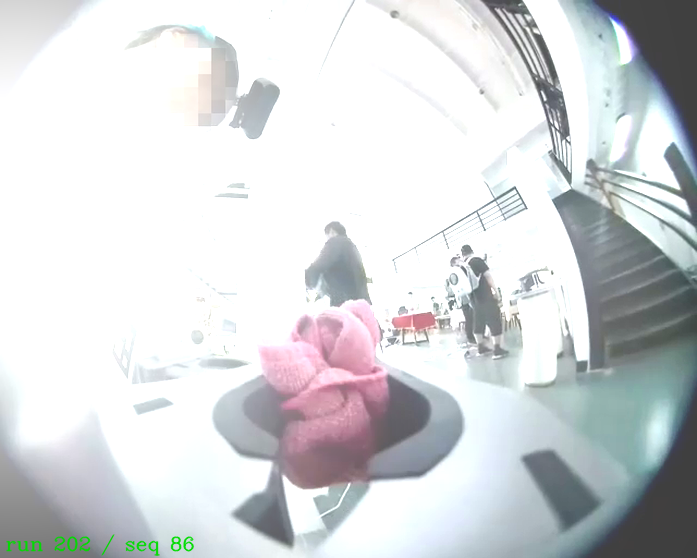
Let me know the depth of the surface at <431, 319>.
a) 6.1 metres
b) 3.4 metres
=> b
